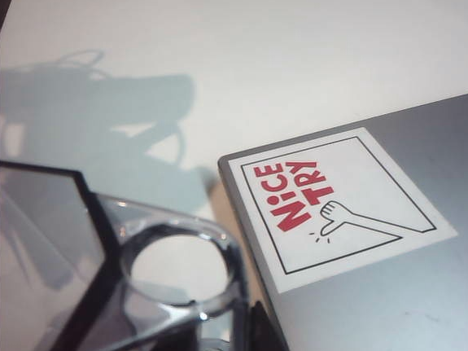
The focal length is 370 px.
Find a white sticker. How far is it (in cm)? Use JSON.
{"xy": [334, 208], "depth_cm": 19.1}
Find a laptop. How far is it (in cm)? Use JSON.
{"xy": [378, 221], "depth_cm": 18.4}
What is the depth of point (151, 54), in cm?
37.4
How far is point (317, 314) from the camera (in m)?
0.15
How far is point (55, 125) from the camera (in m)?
0.29
